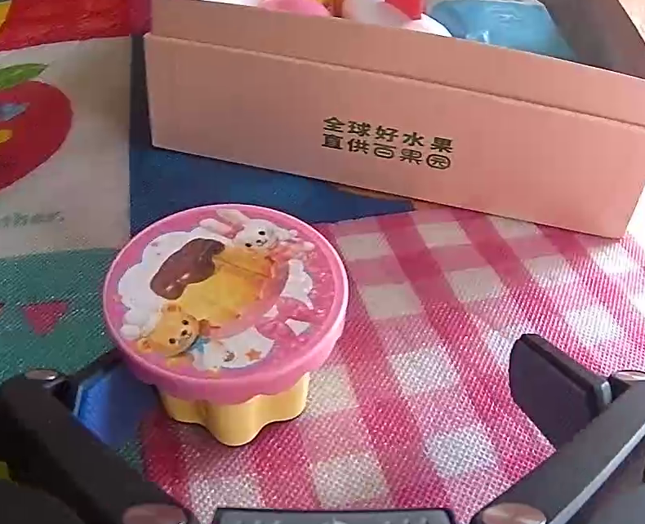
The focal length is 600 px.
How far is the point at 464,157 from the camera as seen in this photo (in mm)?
214

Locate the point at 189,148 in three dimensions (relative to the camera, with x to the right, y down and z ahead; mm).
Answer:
(-55, -46, 243)

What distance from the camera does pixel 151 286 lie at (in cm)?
12.5

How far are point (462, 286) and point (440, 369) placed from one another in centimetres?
3.7

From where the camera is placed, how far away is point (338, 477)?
0.480 feet

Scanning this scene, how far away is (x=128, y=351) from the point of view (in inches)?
4.49

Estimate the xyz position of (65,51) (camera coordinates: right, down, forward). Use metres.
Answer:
(-0.153, -0.121, 0.322)

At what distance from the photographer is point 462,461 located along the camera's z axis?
0.15 meters

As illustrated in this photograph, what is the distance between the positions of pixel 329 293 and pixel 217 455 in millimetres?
58

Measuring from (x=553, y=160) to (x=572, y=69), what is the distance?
0.115ft

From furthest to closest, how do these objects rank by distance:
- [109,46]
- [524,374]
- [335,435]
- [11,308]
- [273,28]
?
[109,46] > [273,28] > [11,308] > [335,435] > [524,374]

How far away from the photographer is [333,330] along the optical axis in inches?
4.76

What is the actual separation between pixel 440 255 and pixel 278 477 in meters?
0.10

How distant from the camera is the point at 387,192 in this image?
0.23 meters

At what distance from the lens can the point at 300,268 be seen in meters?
0.12

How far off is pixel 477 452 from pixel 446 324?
4.6 centimetres

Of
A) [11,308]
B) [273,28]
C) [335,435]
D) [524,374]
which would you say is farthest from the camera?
[273,28]

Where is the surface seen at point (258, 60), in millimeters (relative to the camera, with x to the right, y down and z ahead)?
(-23, -72, 208)

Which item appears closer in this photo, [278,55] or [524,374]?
[524,374]

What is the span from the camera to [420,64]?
0.20 meters

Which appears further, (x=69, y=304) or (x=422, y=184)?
(x=422, y=184)

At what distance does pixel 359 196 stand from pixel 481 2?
0.14 meters

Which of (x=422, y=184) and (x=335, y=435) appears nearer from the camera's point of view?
(x=335, y=435)
